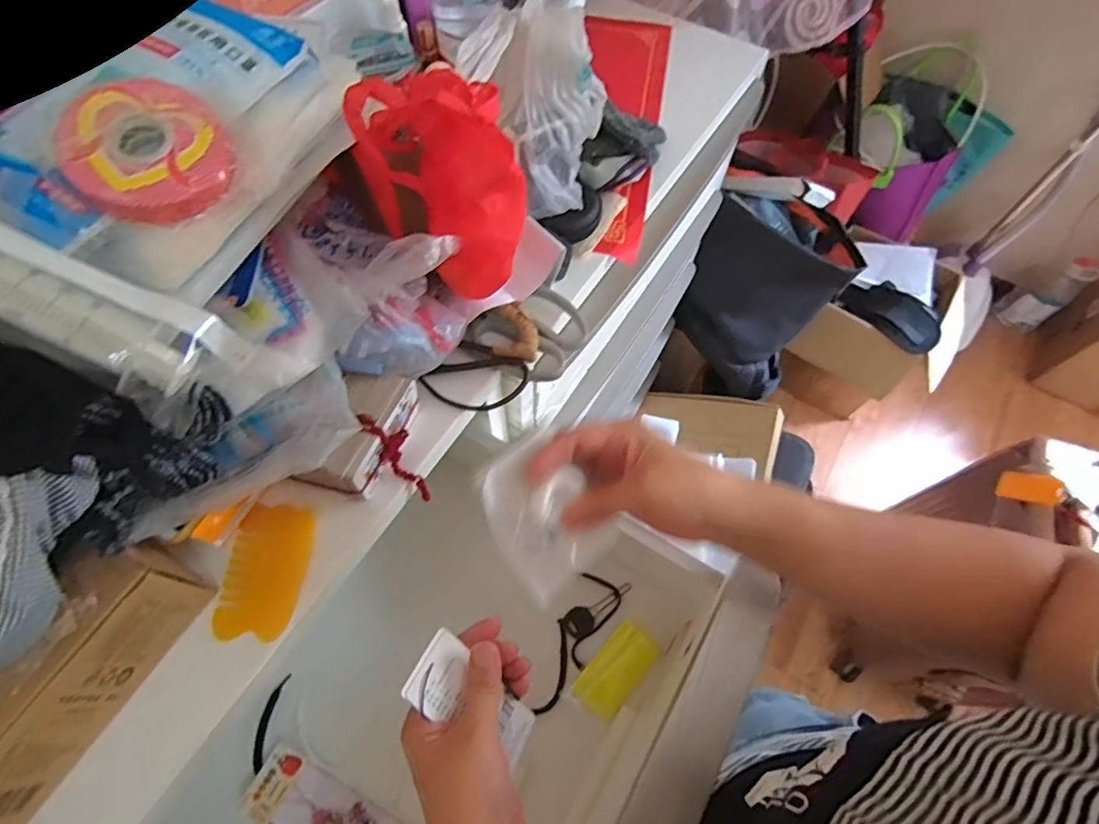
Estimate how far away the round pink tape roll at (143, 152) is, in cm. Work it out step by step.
Edges: (51, 150), (235, 150)
Physical span ≈ 9.9 cm
Span in the image = 235 - 51 = 184 px
Focal length ≈ 540 px
Depth = focal length × physical span / span in the image = 540 × 9.9 / 184 = 29.1 cm
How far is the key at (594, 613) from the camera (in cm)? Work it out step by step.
Edges: (568, 636), (628, 583)
Physical span ≈ 7.9 cm
Span in the image = √((628 - 568)² + (636 - 583)²) = 80 px
Depth = focal length × physical span / span in the image = 540 × 7.9 / 80 = 53.3 cm
